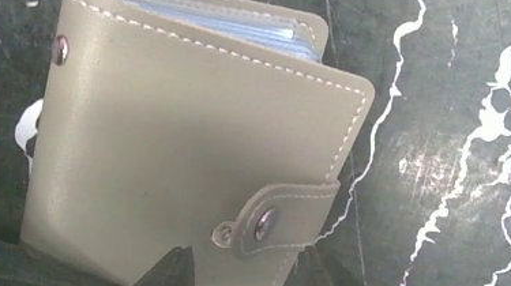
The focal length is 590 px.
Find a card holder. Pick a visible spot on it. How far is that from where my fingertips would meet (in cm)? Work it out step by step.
Where the fingertips would meet: pixel (246, 260), depth ≈ 14.9 cm
Card holder: pixel (199, 127), depth ≈ 14.8 cm
Ahead = object depth − fingertip depth = 14.8 − 14.9 = -0.1 cm
Right of the fingertips ≈ -1.2 cm
Down from the fingertips ≈ -3.3 cm
Straight-line distance = √(ahead² + right² + down²) = √((-0.1)² + (-1.2)² + (-3.3)²) = 3.5 cm
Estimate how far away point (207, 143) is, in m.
0.151
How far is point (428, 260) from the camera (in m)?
0.185
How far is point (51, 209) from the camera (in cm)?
14.7
